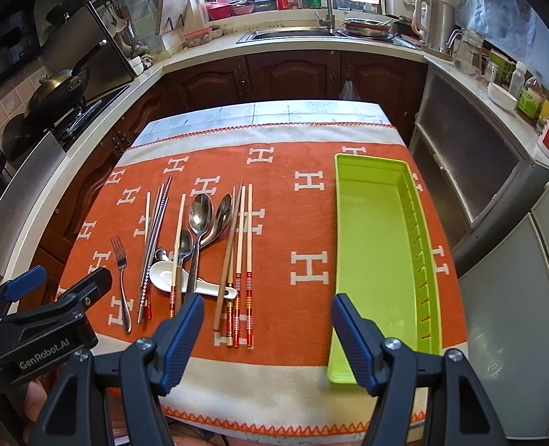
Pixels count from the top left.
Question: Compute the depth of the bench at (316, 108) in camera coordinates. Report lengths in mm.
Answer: The bench at (316, 108) is at a depth of 514 millimeters.

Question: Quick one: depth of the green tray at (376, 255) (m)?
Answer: The distance between the lens and the green tray at (376, 255) is 0.276 meters.

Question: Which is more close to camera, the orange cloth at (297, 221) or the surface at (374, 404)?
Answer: In the comparison between the orange cloth at (297, 221) and the surface at (374, 404), the closer to the camera is the surface at (374, 404).

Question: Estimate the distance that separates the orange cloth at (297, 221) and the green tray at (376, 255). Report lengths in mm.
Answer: The estimated distance from the green tray at (376, 255) to the orange cloth at (297, 221) is 118 millimeters.

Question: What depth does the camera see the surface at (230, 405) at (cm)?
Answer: In camera coordinates, the surface at (230, 405) has a depth of 18.9 centimeters.

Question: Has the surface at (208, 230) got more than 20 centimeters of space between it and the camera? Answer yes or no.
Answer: Yes.

